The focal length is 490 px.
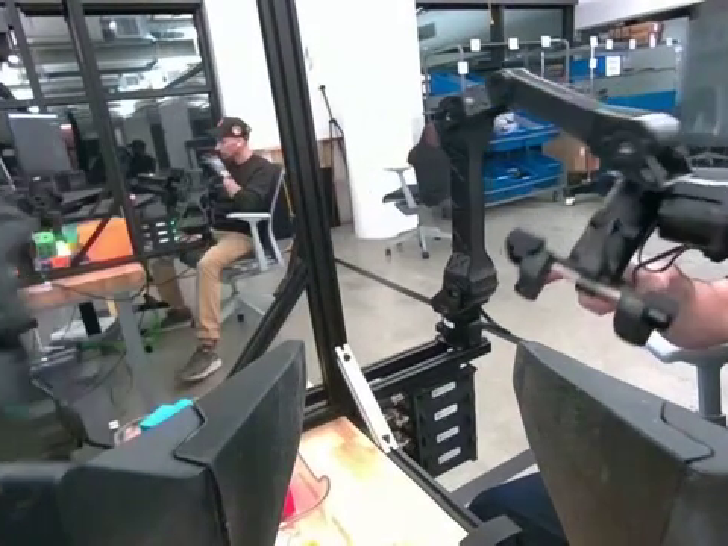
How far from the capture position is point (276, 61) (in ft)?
1.87

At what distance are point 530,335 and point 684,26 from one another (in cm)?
442.9

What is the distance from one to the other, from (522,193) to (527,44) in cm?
149.2

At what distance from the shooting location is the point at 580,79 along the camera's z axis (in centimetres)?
510.6

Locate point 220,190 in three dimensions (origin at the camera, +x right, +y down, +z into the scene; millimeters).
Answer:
(-786, -453, 2709)

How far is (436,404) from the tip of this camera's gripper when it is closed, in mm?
705

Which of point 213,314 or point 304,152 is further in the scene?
point 213,314

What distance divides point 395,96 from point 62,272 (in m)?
3.27

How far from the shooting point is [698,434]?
63 millimetres

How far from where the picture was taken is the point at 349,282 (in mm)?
3780

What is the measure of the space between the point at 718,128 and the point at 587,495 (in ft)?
21.16

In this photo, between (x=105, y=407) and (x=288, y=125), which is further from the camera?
(x=105, y=407)

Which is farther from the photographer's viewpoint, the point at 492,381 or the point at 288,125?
the point at 492,381

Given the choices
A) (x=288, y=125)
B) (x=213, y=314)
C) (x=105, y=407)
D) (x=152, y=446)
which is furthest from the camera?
(x=213, y=314)

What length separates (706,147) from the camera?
520.6 centimetres

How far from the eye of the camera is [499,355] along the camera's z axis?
257.2 centimetres

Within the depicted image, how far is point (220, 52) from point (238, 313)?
7.190ft

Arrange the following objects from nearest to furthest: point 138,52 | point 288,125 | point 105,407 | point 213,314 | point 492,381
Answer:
1. point 288,125
2. point 105,407
3. point 492,381
4. point 213,314
5. point 138,52

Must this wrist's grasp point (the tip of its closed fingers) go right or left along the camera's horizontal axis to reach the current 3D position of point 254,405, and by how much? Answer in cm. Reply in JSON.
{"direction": "left", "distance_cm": 2.8}

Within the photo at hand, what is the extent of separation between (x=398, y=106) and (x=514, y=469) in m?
3.37

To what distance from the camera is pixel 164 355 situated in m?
2.90

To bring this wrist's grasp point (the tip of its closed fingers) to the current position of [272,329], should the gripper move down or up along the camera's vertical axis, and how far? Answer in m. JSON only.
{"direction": "down", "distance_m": 0.053}

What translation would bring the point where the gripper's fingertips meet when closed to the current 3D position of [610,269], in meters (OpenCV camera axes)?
(0.258, -0.024, 0.422)

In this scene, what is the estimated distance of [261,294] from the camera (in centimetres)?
318.2

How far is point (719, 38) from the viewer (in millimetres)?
4937

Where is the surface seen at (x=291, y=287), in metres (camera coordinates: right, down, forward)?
(-0.093, 0.019, 0.640)

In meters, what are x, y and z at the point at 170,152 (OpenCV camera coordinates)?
(-1.605, -1.000, 4.099)
